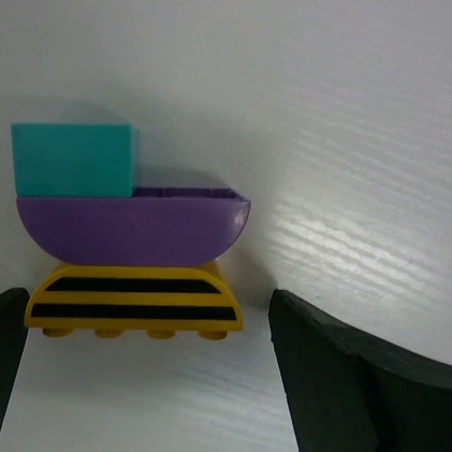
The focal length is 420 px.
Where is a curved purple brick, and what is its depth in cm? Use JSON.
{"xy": [162, 226], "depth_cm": 11.1}
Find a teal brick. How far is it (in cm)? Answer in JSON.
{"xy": [61, 159], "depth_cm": 10.8}
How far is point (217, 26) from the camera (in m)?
0.13
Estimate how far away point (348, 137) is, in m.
0.14
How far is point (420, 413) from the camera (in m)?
0.06
